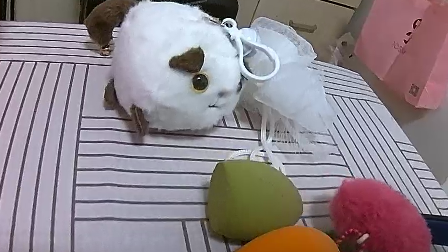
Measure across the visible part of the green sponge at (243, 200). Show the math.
Physical size ≈ 4.7 cm
Edges: (207, 198), (302, 204)
Apparent size = √((302 - 207)² + (204 - 198)²) = 95 px
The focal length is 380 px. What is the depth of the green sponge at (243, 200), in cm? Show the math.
Depth = focal length · physical size / apparent size = 380 · 4.7 / 95 = 18.8 cm
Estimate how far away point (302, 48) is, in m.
0.243
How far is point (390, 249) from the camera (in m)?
0.177
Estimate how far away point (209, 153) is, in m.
0.224
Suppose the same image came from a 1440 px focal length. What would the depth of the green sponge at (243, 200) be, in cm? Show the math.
Depth = focal length · physical size / apparent size = 1440 · 4.7 / 95 = 71.2 cm
